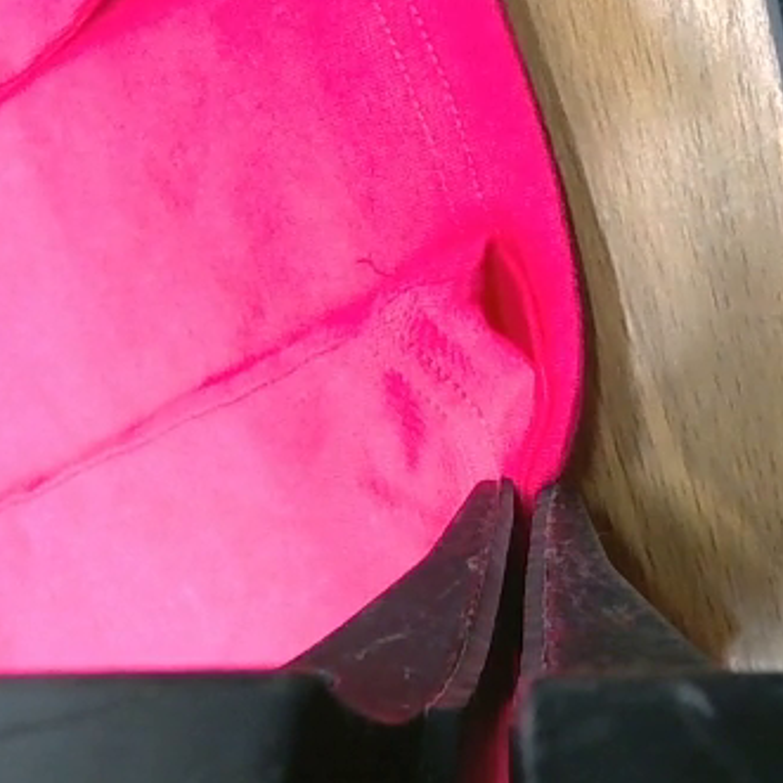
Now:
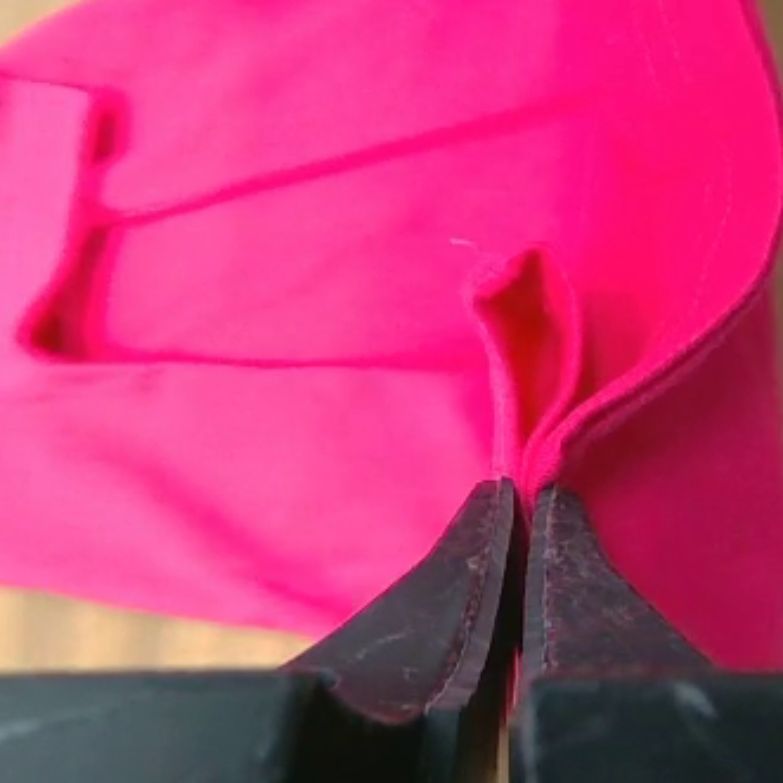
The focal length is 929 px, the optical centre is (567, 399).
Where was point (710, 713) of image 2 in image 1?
on the gripper
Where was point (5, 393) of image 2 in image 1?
out of view
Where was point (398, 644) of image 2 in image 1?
on the gripper
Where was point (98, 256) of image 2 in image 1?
out of view
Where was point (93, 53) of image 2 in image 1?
out of view
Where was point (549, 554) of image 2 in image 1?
on the gripper
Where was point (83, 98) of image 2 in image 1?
out of view
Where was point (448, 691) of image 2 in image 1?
on the gripper
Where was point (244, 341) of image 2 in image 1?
out of view
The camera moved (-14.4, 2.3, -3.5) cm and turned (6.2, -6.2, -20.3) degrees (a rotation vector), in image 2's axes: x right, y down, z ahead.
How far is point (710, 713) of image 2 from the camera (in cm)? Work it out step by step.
In image 1: it moves with the camera, so can't triangulate
Depth by eye ≈ 3.3 cm
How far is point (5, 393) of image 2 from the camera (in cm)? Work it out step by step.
In image 1: out of view, so can't triangulate
Depth by eye ≈ 39.0 cm
